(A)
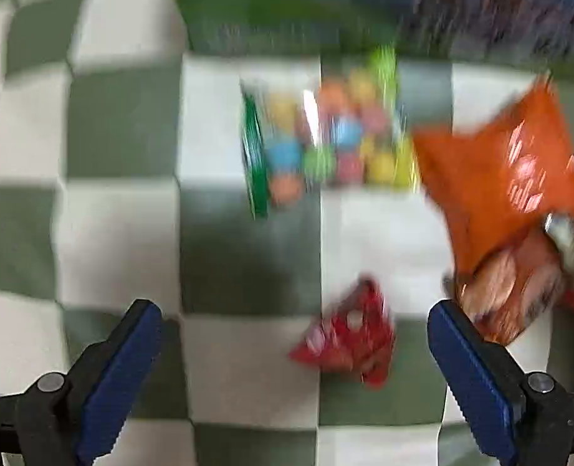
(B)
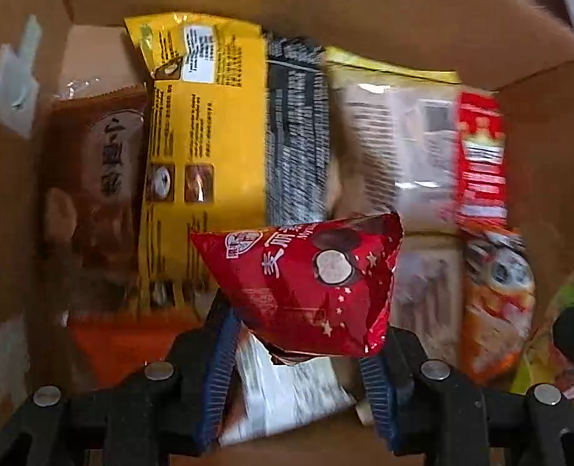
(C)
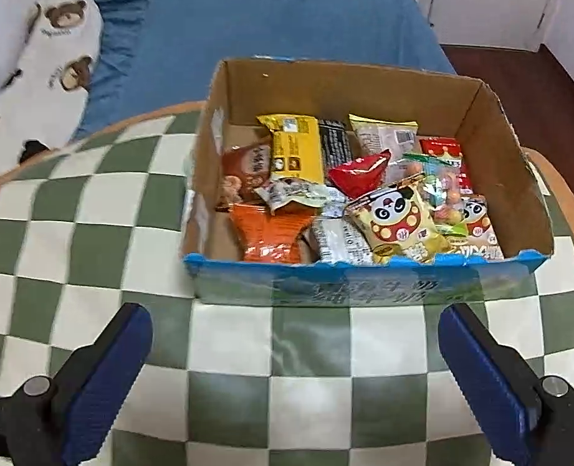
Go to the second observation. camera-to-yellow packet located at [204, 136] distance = 15.9 cm
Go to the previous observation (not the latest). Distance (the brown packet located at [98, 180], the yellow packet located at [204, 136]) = 5.3 cm
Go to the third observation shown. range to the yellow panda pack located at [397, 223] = 34.4 cm
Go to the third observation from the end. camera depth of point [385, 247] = 18.7 cm
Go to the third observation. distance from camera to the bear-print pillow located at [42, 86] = 98.3 cm
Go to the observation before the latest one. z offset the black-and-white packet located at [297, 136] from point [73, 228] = 2.4 cm
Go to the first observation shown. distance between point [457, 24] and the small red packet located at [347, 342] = 16.1 cm
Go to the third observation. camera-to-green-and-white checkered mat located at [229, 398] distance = 33.7 cm
